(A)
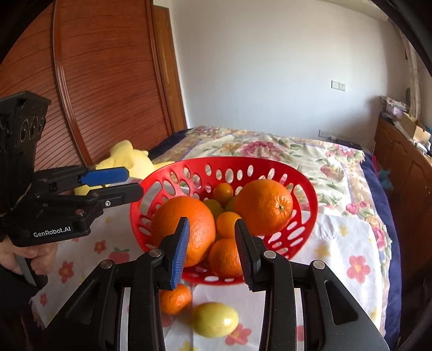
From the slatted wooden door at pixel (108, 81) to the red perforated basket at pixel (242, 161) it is 88 cm.
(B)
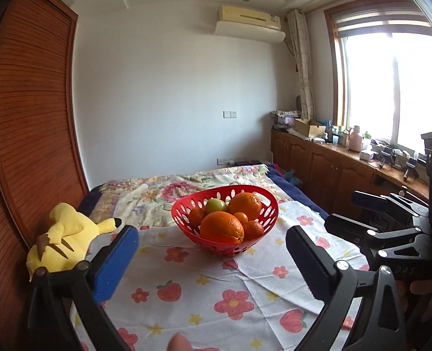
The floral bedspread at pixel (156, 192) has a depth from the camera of 120 cm.
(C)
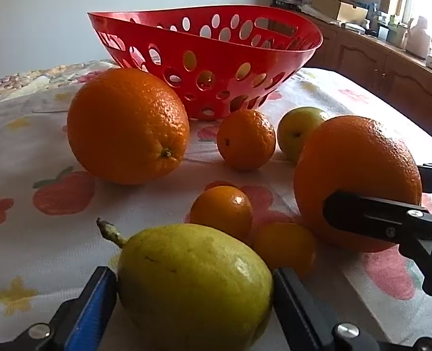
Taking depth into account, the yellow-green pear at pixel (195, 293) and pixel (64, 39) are 209 cm apart.
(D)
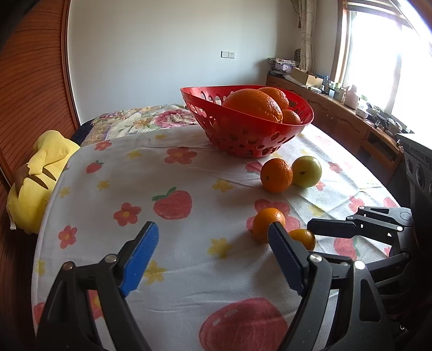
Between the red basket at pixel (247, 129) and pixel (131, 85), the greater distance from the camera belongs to pixel (131, 85).
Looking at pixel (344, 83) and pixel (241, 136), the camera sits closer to pixel (241, 136).
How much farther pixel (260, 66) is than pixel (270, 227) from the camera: 168 cm.
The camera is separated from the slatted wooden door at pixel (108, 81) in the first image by 66 cm.
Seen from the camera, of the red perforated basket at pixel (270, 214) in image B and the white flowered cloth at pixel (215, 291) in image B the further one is the red perforated basket.
